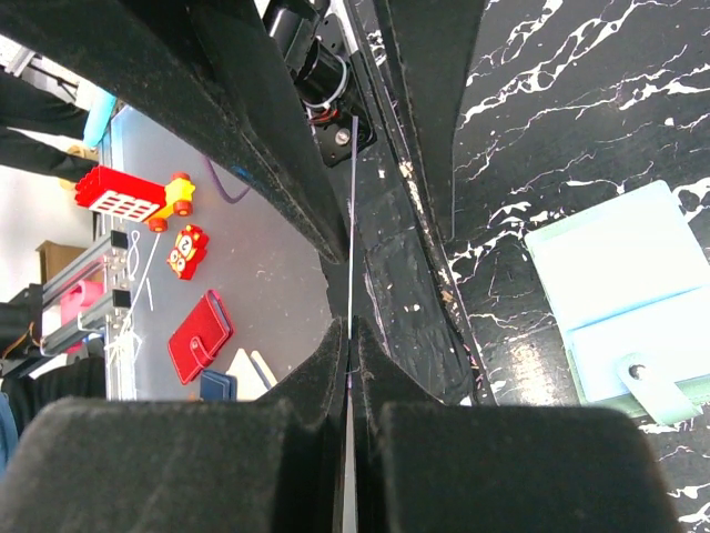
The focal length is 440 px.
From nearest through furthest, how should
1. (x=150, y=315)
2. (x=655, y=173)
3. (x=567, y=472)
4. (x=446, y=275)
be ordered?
(x=567, y=472)
(x=655, y=173)
(x=446, y=275)
(x=150, y=315)

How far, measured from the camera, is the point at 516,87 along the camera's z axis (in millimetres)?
391

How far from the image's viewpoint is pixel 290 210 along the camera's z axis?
107 millimetres

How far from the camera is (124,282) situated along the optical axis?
72.0 centimetres

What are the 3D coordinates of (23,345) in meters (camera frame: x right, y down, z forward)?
(-0.625, 0.141, 0.809)

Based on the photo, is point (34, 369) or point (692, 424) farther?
point (34, 369)

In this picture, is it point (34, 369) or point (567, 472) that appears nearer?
point (567, 472)

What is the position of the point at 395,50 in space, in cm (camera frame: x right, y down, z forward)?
(0.7, -3.8, 7.4)

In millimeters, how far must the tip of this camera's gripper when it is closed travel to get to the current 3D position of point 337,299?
314

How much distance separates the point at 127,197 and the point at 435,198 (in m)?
0.597

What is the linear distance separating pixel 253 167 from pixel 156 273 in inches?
25.31

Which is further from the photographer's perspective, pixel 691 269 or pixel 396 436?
pixel 691 269

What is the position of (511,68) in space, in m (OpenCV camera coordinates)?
(0.144, -0.186, 0.397)

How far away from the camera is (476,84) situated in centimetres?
41.4

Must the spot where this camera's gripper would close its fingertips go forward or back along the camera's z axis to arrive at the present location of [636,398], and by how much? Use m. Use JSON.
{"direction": "forward", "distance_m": 0.105}

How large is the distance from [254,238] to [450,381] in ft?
1.007

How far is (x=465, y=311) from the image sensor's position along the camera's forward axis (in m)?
0.383

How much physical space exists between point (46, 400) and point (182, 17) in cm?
110.5

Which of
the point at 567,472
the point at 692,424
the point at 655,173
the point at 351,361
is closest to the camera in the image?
the point at 567,472

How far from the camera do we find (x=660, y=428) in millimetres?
292

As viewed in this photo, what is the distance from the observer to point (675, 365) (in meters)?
0.262

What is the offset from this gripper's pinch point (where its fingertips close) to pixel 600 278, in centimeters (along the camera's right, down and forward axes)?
(18.2, -1.4, 16.9)

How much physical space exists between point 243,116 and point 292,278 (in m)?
0.428

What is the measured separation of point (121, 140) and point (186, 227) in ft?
1.124

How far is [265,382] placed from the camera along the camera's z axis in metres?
0.477

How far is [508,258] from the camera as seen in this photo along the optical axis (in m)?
0.369

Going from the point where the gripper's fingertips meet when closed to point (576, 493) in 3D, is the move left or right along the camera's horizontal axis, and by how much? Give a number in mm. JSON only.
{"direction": "right", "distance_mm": 17}
